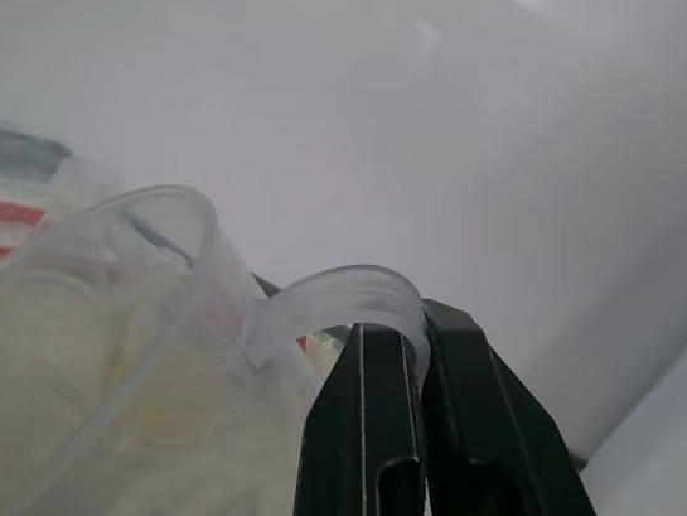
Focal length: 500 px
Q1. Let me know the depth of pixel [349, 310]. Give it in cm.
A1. 8.3 cm

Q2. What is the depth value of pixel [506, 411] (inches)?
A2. 2.6 in

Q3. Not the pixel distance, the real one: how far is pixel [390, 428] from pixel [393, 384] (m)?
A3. 0.007 m

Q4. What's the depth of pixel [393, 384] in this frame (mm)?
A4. 68 mm

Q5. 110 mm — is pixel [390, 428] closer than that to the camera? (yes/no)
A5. yes

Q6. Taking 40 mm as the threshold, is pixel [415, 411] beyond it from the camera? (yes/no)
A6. yes

